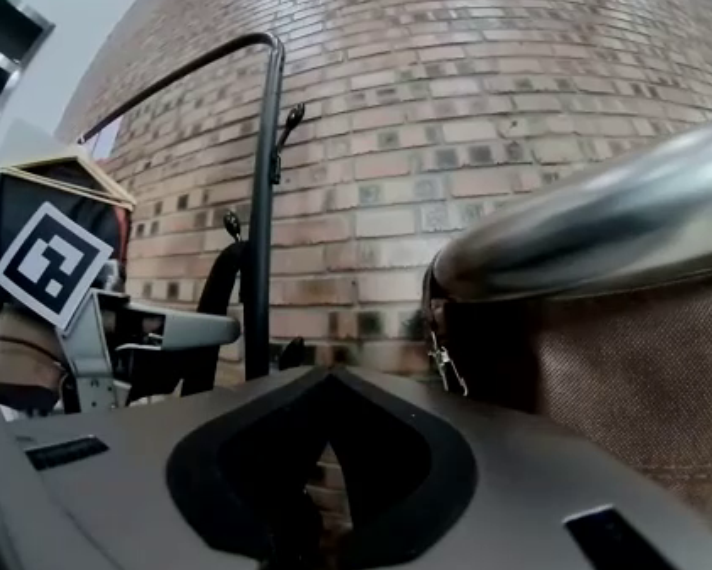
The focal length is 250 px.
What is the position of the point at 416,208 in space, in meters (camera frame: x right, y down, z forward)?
(0.119, -0.143, 0.469)

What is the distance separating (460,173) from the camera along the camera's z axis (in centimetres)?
45.6

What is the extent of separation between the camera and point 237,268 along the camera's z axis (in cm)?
26.0

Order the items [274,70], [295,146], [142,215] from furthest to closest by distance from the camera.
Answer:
[142,215] > [295,146] > [274,70]

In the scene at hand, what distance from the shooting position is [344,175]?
1.649 ft

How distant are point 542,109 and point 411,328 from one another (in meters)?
0.562

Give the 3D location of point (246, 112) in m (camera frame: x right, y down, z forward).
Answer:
(-0.312, -0.483, 0.577)

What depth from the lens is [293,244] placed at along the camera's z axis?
0.515 m

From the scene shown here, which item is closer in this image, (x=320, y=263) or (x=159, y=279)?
(x=320, y=263)

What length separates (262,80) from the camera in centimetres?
57.7

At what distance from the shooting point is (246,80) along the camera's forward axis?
1.939 feet

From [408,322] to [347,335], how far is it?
0.114m

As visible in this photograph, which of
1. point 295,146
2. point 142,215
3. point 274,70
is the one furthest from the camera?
point 142,215

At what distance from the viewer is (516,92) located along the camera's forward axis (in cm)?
43.5

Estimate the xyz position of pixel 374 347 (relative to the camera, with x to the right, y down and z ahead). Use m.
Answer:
(0.034, 0.114, 0.470)

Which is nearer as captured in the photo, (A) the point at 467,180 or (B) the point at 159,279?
(A) the point at 467,180

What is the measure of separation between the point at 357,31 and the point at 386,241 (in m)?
0.656

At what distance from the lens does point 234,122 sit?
58.2cm

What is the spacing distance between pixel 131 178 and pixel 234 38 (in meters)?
0.682

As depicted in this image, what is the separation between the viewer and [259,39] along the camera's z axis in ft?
1.064

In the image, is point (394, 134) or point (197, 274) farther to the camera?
point (197, 274)

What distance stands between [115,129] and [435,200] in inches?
55.61

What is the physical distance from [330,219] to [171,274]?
46.1 centimetres
